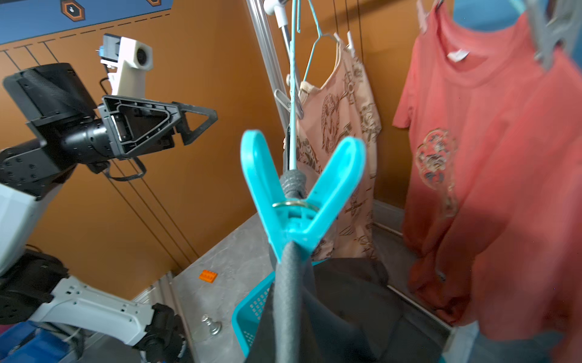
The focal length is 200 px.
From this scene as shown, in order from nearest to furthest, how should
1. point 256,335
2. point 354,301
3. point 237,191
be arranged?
point 256,335 → point 354,301 → point 237,191

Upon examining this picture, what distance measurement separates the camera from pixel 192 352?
0.54m

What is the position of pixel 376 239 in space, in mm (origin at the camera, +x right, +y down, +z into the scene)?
(296, 186, 658)

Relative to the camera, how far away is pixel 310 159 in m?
0.42

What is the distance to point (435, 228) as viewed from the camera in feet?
1.22

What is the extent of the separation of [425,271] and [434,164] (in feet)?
0.81

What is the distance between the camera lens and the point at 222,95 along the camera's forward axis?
0.79 m

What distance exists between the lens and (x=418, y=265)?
0.51 m

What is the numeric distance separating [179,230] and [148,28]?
0.64 m

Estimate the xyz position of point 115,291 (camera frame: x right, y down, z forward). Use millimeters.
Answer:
(-598, 379, 722)

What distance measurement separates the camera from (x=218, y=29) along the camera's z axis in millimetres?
722

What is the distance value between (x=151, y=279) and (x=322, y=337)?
935 millimetres

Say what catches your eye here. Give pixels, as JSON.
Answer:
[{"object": "blue clothespin", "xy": [299, 204]}]

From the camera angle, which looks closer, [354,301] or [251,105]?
[354,301]

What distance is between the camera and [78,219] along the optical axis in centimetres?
61.5

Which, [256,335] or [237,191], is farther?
[237,191]

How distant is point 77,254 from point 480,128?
0.99 metres

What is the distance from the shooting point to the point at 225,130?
82.2 cm
